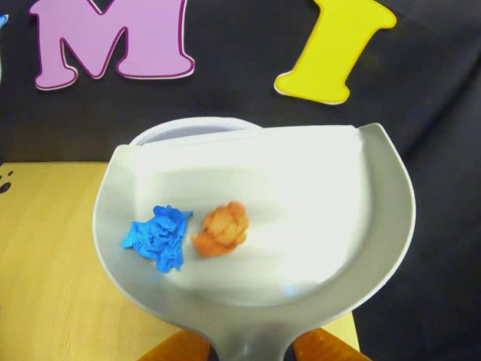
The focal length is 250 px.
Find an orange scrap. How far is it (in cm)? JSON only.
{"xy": [220, 238], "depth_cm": 15.5}
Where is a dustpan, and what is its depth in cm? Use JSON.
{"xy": [315, 177], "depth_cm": 16.7}
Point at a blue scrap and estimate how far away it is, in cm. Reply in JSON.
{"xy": [154, 236], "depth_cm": 15.4}
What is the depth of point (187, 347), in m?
0.097
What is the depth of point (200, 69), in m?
0.266
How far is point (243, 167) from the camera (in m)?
0.175
